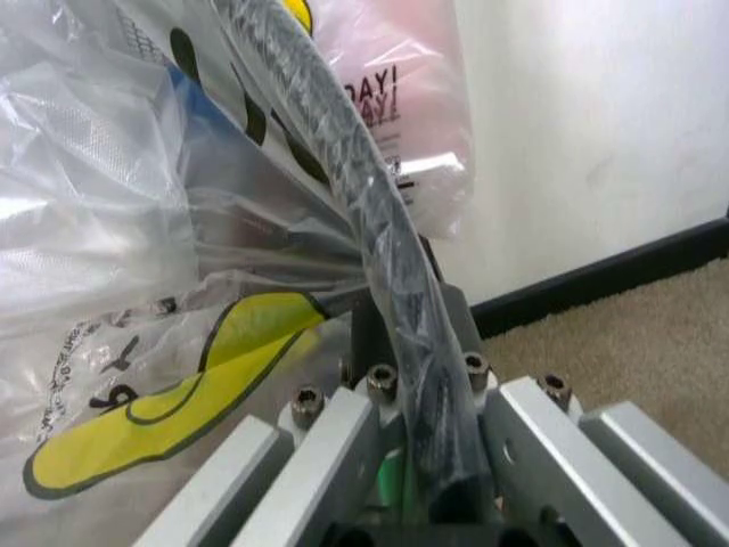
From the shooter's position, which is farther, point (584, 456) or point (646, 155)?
point (646, 155)

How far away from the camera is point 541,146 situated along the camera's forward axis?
40.1cm

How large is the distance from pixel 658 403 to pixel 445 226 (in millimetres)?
300

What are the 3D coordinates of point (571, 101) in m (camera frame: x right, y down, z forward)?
(0.219, -0.135, 0.381)

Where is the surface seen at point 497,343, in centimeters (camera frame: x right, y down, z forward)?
(18.8, 7.1, 50.9)

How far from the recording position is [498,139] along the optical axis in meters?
0.392

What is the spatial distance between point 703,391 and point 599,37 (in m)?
0.314

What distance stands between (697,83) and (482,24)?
0.247m

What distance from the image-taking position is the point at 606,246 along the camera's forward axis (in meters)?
0.473

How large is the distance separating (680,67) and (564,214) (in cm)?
15.0

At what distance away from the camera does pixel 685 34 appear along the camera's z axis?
360 millimetres

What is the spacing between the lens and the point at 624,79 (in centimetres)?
37.4

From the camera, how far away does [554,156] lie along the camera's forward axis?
1.338ft

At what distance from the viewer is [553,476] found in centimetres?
6.8

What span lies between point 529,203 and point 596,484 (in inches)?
16.31

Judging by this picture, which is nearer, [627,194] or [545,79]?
[545,79]

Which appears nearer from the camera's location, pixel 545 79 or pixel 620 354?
pixel 545 79

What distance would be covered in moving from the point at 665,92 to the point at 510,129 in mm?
166

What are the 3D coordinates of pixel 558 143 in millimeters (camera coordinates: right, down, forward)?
(216, -108, 401)

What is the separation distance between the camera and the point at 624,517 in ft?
0.185

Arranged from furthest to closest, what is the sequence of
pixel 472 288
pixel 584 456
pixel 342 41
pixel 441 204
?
pixel 472 288
pixel 441 204
pixel 342 41
pixel 584 456

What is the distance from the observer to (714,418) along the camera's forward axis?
0.389 metres

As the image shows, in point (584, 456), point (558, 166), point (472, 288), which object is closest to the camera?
point (584, 456)
